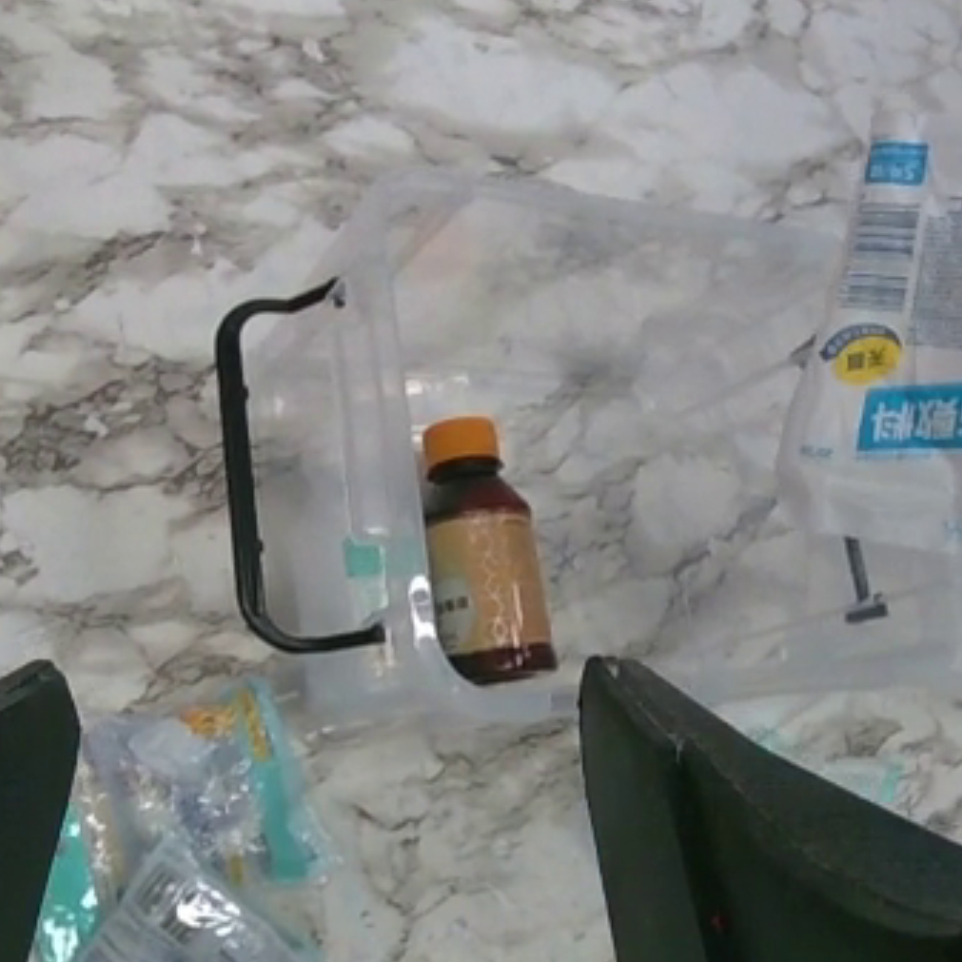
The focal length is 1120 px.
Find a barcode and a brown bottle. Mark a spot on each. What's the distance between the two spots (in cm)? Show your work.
Barcode: at (886, 229), depth ≈ 28.3 cm
Brown bottle: at (478, 526), depth ≈ 40.3 cm
Difference in the image plane ≈ 11.9 cm
Depth difference = 40.3 - 28.3 = 12.0 cm
Straight-line distance = sqrt(difference in the image plane^2 + depth difference^2) = sqrt(11.9^2 + 12.0^2) = 16.9 cm
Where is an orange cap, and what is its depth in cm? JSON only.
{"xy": [455, 441], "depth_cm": 41.9}
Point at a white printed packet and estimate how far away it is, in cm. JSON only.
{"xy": [960, 415], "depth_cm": 27.7}
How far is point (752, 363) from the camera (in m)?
0.549
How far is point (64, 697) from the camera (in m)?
0.144
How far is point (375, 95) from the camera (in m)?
0.490
